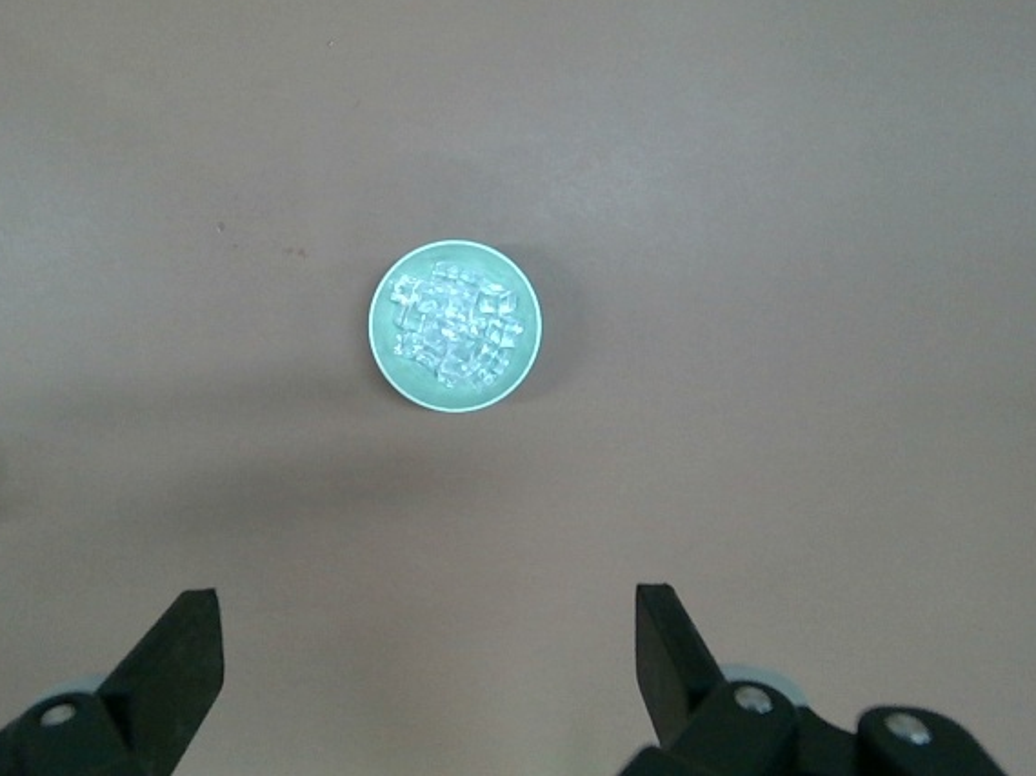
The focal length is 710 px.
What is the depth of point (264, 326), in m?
0.601
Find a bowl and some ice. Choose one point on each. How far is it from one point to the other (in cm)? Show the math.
Bowl: pixel (384, 313), depth ≈ 56.6 cm
Ice: pixel (453, 326), depth ≈ 57.4 cm
Difference across the image ≈ 5.6 cm
Depth difference = 57.4 - 56.6 = 0.8 cm
Distance = sqrt(difference across the image^2 + depth difference^2) = sqrt(5.6^2 + 0.8^2) = 5.7 cm
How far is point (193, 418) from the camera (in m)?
0.611
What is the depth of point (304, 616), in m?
0.632
